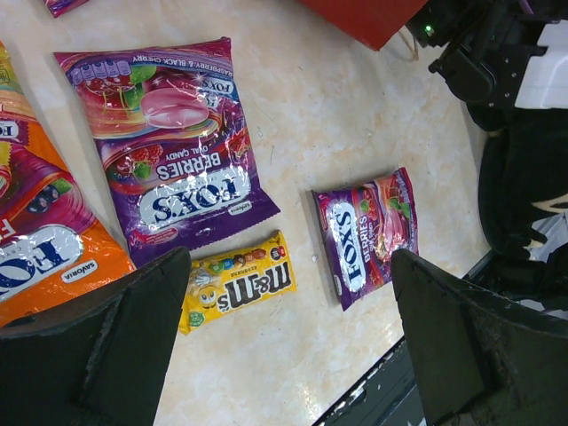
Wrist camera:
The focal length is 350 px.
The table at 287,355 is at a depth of 14 inches.
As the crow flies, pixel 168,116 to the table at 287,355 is 10 inches.
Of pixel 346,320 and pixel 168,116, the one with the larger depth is pixel 346,320.
